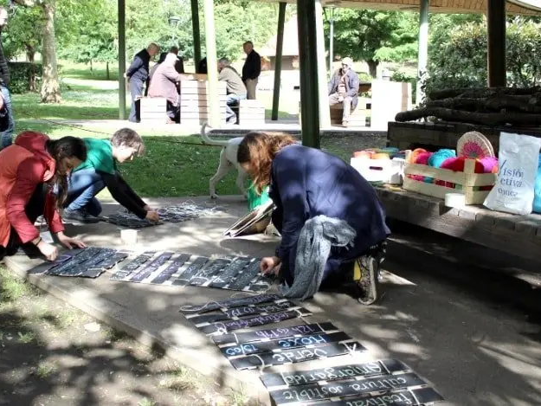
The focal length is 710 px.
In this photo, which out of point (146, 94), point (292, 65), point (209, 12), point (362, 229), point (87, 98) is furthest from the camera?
point (292, 65)

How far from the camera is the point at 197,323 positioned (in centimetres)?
397

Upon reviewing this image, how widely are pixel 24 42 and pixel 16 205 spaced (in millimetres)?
29307

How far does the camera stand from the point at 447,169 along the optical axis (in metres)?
4.64

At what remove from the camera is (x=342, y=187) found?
172 inches

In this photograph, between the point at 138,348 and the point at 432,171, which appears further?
the point at 432,171

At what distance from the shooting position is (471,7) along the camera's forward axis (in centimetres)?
1792

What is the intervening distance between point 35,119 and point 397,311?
1224cm

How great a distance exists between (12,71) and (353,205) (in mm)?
28190

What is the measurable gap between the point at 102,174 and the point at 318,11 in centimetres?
979

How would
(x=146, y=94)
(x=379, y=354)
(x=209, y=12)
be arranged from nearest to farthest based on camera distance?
(x=379, y=354) → (x=209, y=12) → (x=146, y=94)

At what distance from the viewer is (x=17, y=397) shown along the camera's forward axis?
10.7ft

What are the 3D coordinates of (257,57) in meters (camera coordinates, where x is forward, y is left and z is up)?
(17.43, 0.32, 3.57)

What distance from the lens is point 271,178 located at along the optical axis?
4.44m

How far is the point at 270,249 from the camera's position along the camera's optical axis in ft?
18.7

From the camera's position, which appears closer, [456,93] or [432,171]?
[432,171]

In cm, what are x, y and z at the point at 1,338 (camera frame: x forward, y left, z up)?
(392, 150, -75)

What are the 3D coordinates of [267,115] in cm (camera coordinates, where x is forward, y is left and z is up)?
(2064, 8, 254)

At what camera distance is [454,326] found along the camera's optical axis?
13.6 ft

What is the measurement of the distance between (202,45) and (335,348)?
44.7m

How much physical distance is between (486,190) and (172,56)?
38.2ft

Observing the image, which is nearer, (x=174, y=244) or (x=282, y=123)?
(x=174, y=244)

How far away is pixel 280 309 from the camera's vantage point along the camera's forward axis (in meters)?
4.22
